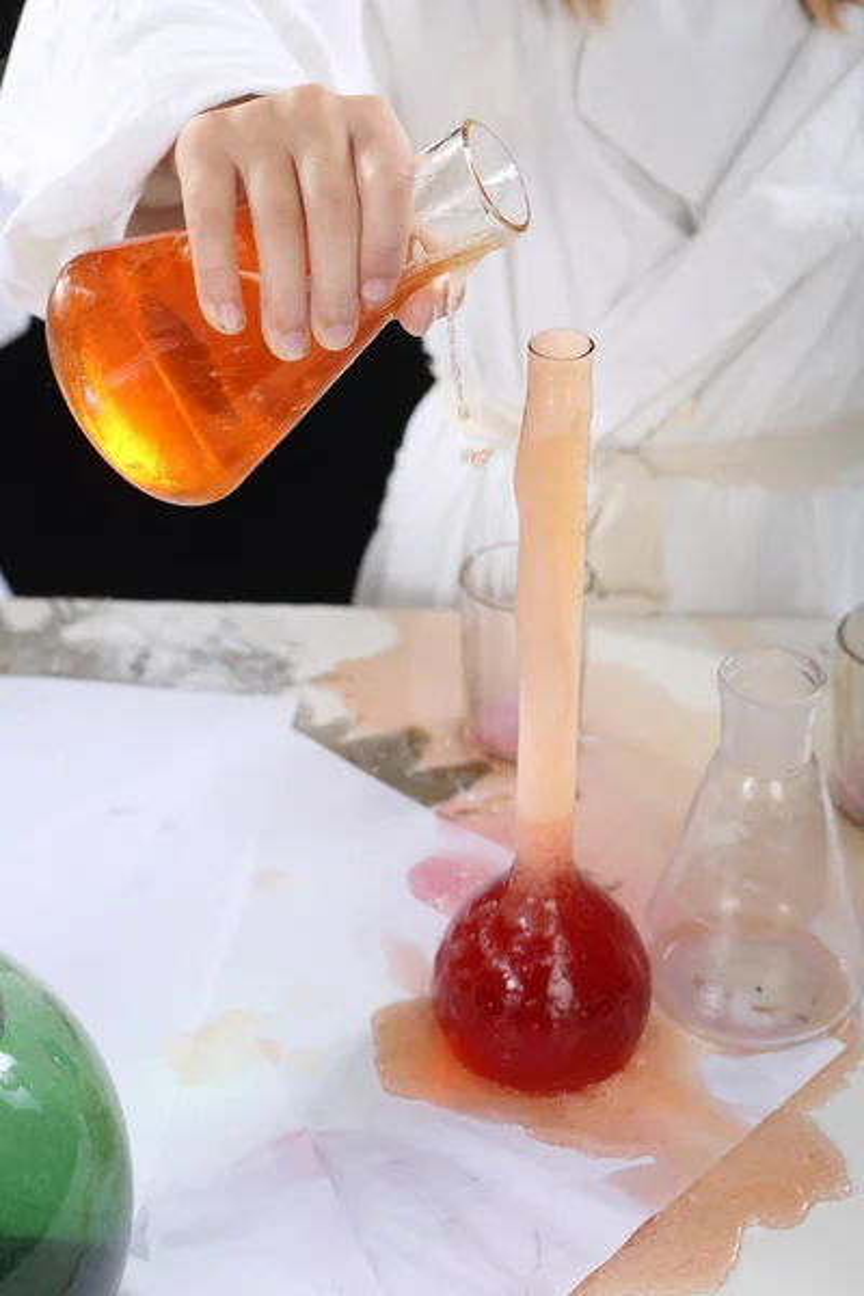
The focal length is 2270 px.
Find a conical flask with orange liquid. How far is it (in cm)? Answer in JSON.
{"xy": [238, 381], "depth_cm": 75.8}
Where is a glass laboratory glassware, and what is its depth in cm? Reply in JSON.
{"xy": [543, 912], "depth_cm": 81.5}
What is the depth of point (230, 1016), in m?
0.86
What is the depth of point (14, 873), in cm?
93.7
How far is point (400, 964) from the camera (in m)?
0.88
